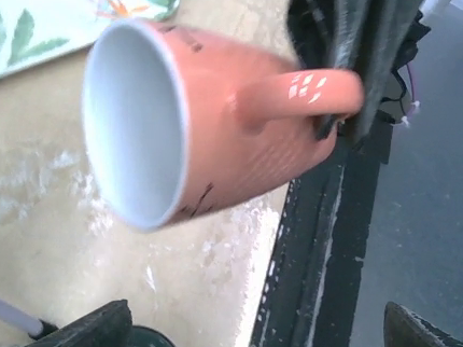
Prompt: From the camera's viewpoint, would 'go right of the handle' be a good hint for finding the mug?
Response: no

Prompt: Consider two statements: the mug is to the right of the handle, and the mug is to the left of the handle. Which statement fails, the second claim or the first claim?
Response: the first claim

